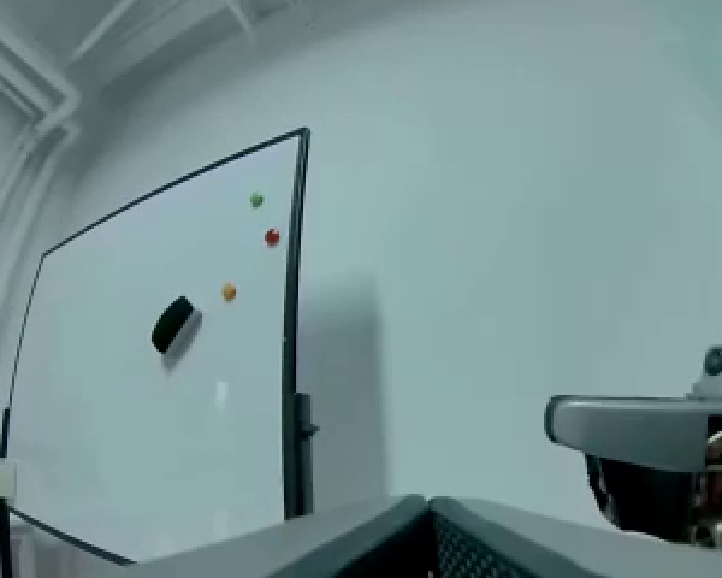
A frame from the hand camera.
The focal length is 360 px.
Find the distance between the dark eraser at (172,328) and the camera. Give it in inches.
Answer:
The camera is 25.9 in from the dark eraser at (172,328).
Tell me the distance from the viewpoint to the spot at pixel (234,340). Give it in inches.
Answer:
Estimated at 24.6 in.
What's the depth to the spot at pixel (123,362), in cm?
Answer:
Depth: 74.1 cm.
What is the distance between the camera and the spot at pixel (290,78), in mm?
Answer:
1514 mm.
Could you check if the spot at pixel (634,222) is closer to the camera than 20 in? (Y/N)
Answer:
N
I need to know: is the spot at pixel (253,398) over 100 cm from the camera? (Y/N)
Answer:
N
